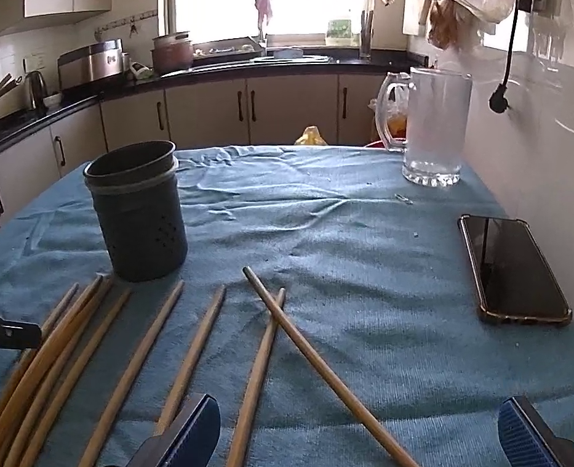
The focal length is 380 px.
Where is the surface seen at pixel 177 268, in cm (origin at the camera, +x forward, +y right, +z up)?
(32.9, -9.9, -2.8)

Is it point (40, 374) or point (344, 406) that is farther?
point (40, 374)

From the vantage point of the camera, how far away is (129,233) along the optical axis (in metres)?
0.29

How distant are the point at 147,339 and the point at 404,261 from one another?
0.22 meters

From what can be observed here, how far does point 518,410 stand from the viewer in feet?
0.27

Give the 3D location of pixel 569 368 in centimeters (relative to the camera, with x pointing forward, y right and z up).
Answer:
(18.9, 18.8, -8.6)

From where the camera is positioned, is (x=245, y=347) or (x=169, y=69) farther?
(x=169, y=69)

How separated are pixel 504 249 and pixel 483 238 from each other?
2.6cm

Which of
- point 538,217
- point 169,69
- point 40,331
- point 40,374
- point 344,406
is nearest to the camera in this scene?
point 344,406

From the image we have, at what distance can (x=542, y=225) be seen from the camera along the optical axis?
48.2 centimetres

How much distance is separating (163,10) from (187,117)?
2.982 ft

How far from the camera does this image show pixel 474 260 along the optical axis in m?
0.30

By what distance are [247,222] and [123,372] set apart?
205mm

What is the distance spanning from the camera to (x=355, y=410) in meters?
0.18

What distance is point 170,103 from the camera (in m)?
1.53

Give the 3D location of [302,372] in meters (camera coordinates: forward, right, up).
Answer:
(0.218, 0.008, -0.083)

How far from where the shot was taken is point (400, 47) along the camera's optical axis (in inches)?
67.06

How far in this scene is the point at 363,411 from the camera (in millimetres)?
180

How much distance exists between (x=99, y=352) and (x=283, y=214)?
0.23 m

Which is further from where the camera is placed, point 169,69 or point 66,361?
point 169,69

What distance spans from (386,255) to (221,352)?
0.17 meters

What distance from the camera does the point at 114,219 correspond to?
28.4 cm

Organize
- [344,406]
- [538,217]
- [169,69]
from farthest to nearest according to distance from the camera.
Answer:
1. [169,69]
2. [538,217]
3. [344,406]
